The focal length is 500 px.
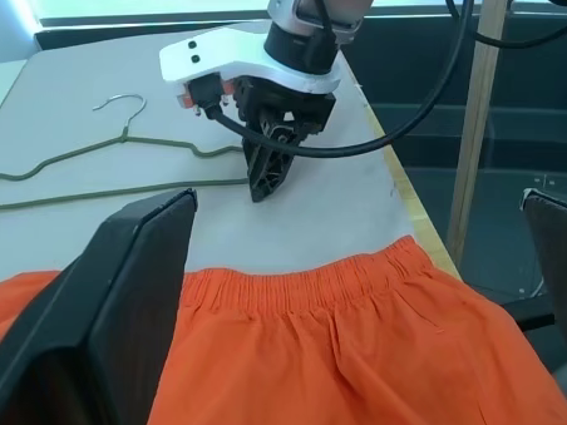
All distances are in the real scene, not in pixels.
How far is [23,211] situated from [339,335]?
0.289 metres

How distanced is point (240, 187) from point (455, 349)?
212 mm

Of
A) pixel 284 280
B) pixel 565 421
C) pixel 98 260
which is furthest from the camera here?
pixel 284 280

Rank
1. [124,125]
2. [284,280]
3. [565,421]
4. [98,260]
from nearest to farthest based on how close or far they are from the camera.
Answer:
[98,260]
[565,421]
[284,280]
[124,125]

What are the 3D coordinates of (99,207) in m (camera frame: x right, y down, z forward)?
(-0.147, -0.005, 0.408)

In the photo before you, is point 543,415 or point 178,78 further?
point 178,78

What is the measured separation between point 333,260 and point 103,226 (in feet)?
0.860

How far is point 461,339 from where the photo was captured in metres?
0.260

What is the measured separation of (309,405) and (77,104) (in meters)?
0.434

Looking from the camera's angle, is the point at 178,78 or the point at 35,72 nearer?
the point at 178,78

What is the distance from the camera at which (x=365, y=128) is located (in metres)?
0.441

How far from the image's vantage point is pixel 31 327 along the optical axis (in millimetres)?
65

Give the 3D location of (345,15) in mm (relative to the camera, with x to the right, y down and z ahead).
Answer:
(40, -128, 314)

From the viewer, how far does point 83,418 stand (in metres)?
0.068

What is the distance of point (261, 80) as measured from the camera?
1.111 ft

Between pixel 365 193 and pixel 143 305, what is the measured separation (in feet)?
1.029

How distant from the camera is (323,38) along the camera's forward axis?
32.0 cm

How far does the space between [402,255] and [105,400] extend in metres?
0.261

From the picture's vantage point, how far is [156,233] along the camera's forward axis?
8.2cm

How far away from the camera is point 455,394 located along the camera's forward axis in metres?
0.240

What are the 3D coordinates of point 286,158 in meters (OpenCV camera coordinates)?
(0.003, -0.042, 0.381)

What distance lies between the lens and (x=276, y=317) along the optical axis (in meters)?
0.291

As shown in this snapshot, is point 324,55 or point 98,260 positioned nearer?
point 98,260
